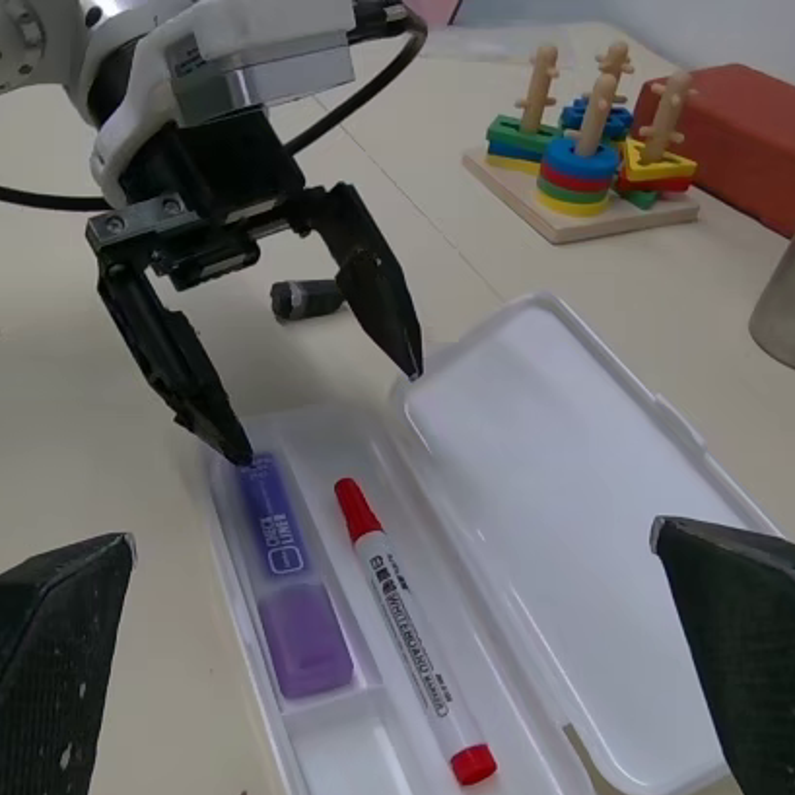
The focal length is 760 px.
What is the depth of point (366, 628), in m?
0.284
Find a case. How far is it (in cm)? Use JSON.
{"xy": [518, 475], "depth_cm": 31.0}
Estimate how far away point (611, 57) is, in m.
0.535
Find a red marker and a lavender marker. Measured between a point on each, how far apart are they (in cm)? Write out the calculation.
Red marker: pixel (457, 733), depth ≈ 25.5 cm
Lavender marker: pixel (310, 659), depth ≈ 26.4 cm
Offset across the image ≈ 5.5 cm
Depth offset = 26.4 − 25.5 = 0.9 cm
Distance = √(offset across the image² + depth offset²) = √(5.5² + 0.9²) = 5.6 cm
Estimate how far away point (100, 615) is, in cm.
9.1
